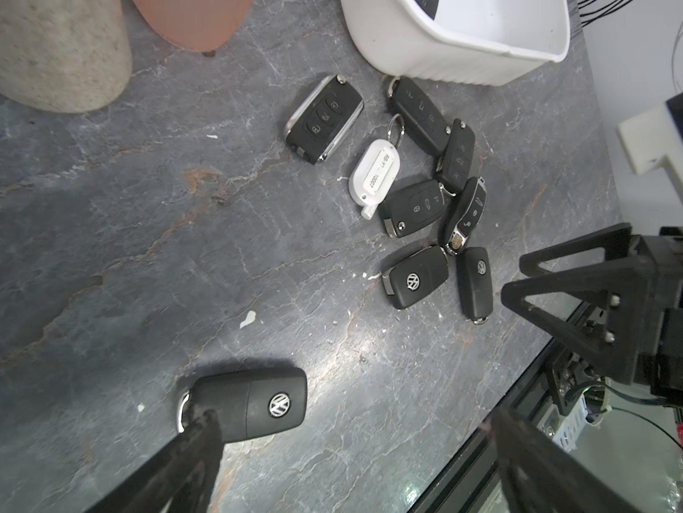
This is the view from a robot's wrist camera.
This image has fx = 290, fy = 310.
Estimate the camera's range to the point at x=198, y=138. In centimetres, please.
Roughly 17.3 centimetres.
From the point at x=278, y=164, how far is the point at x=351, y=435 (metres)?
Roughly 0.185 metres.
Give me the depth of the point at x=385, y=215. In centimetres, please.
Roughly 22.2 centimetres.
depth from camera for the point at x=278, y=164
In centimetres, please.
Roughly 19.5 centimetres.
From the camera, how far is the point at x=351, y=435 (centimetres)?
Roughly 20.6 centimetres.
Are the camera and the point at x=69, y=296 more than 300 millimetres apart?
No.
